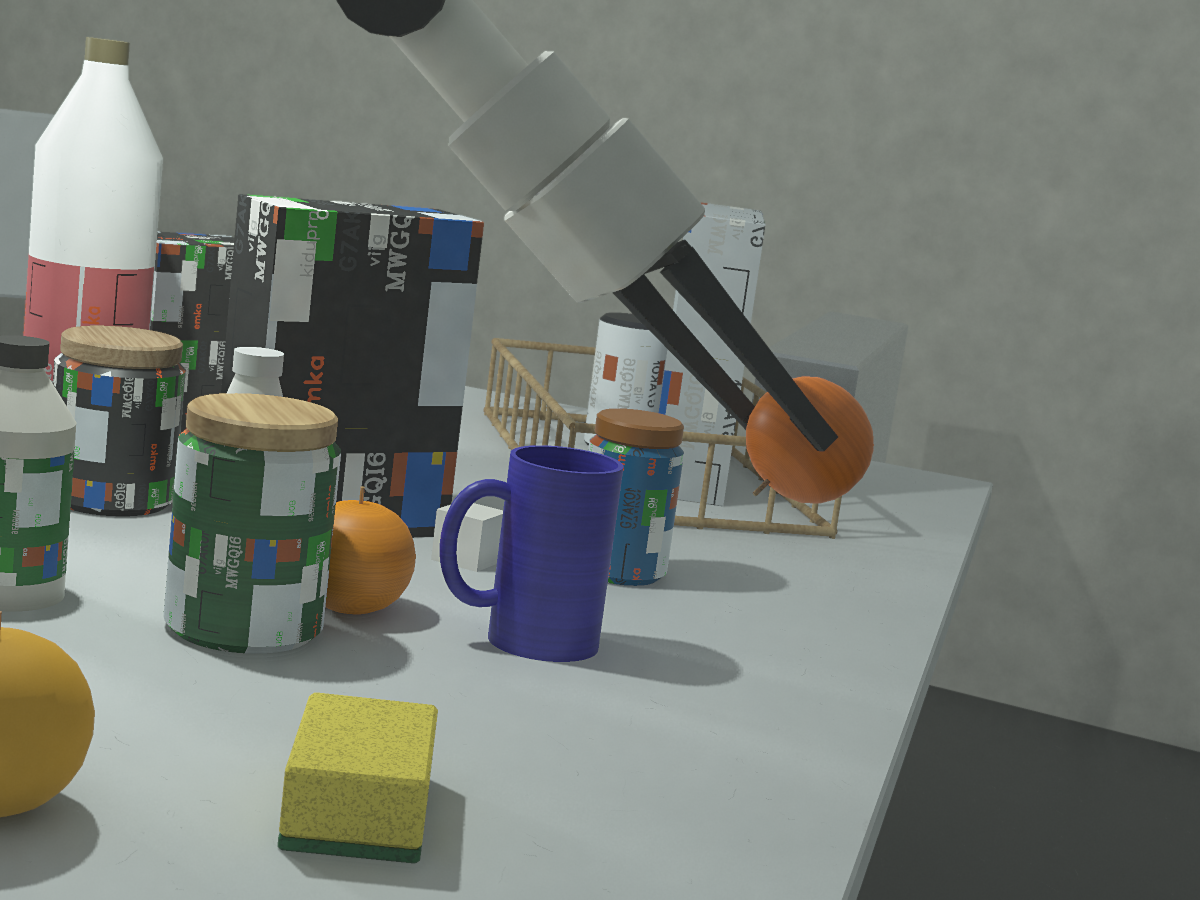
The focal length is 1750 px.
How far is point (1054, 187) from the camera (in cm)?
301.3
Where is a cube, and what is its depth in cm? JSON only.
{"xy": [473, 537], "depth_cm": 116.7}
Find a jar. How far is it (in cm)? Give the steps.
Pixel: (252, 523)
Edge pixels: (242, 652), (263, 395)
Size in the image = √((263 − 242)² + (652 − 395)²) = 258 px
Physical size ≈ 14.5 cm
Distance = focal length × physical size ÷ size in the image = 1750 × 14.5 ÷ 258 = 98.4 cm
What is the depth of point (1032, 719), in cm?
311.0
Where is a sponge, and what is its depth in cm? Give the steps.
Pixel: (358, 778)
Edge pixels: (285, 769), (428, 785)
Size in the image = √((428 − 285)² + (785 − 769)²) = 144 px
Physical size ≈ 5.9 cm
Distance = focal length × physical size ÷ size in the image = 1750 × 5.9 ÷ 144 = 71.7 cm
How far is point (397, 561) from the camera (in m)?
1.027
